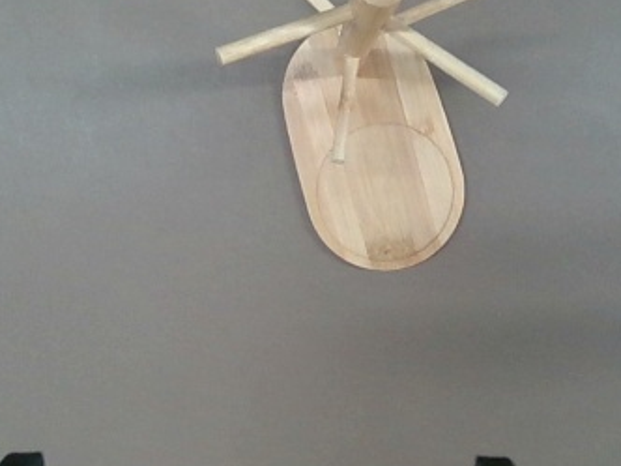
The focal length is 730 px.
Prompt: Find the distance between pixel 444,418 and the camera. In cm, please. Return JSON.
Response: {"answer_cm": 66.2}

Prompt: Find the distance between pixel 165,154 and the camera. In cm, please. Return JSON.
Response: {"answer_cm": 63.3}

Prompt: Find the distance between pixel 530,373 and the camera. In cm, please. Return JSON.
Response: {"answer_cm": 65.9}

